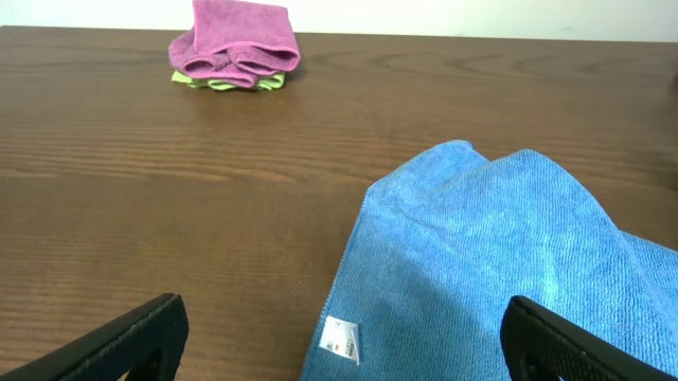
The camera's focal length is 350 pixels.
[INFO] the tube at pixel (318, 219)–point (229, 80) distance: not in the image
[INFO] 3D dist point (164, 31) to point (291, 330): 0.547 m
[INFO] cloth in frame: true
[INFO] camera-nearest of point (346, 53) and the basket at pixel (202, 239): basket not found
